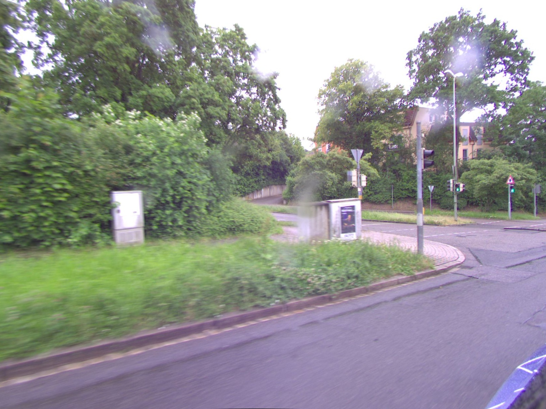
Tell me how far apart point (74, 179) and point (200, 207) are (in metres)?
3.61

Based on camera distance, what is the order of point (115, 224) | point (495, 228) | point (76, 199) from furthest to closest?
point (495, 228) → point (115, 224) → point (76, 199)

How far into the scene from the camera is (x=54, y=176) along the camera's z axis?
296 inches

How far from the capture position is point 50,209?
7601 mm

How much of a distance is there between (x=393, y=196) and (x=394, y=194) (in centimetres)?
63

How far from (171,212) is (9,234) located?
3.76m

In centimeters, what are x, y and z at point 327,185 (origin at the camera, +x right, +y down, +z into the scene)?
(466, -160, 2950)

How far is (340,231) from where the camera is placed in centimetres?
843

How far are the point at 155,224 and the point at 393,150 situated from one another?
1544 inches

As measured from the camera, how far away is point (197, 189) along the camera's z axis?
10642 mm

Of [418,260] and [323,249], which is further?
[418,260]

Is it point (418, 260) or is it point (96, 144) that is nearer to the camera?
point (418, 260)

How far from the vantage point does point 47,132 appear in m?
8.02

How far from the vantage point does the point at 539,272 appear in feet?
25.1

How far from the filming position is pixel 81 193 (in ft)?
26.7

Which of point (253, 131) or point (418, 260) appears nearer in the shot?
point (418, 260)

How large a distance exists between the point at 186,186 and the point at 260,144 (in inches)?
490

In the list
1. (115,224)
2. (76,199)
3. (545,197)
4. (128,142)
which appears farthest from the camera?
(545,197)

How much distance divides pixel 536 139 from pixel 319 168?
31.7 metres

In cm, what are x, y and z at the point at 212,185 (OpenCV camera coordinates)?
(-219, -66, 1216)

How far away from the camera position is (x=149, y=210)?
32.5ft

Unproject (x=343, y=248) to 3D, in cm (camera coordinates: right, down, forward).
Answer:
(141, 86, 688)

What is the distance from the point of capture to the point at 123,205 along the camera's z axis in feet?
28.9
